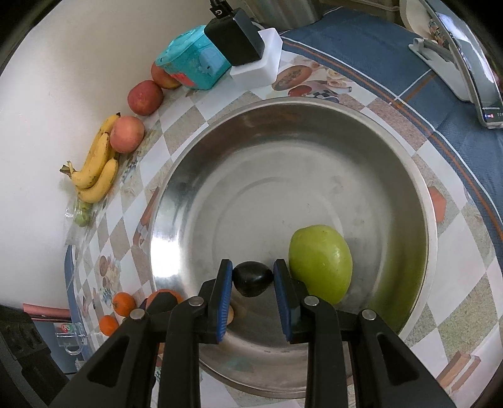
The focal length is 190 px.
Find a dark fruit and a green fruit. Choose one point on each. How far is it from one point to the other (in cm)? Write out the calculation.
Dark fruit: at (252, 278), depth ≈ 11.3 cm
Green fruit: at (320, 264), depth ≈ 9.8 cm
Difference in the image plane ≈ 3.9 cm
Depth difference = 11.3 − 9.8 = 1.5 cm
Distance = √(difference in the image plane² + depth difference²) = √(3.9² + 1.5²) = 4.2 cm
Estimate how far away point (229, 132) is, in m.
0.163
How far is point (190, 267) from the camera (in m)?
0.179
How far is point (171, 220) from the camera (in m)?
0.183
